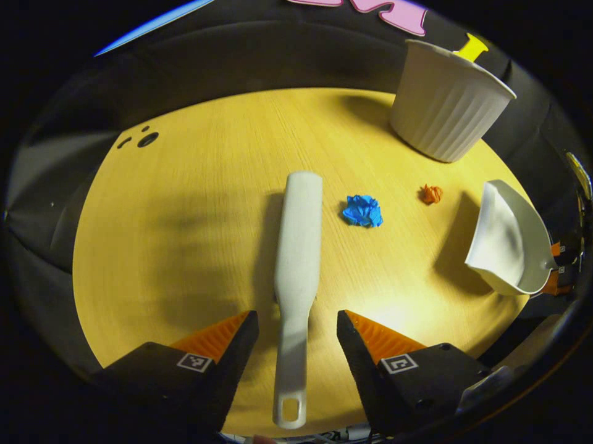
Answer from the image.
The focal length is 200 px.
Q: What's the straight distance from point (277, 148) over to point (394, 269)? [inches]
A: 9.6 in
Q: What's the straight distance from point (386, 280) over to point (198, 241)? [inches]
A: 8.6 in
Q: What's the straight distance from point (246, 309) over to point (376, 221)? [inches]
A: 7.0 in
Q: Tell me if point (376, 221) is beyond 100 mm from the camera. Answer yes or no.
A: yes
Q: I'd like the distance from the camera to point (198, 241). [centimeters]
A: 20.4 cm
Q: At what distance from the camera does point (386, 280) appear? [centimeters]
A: 19.5 cm
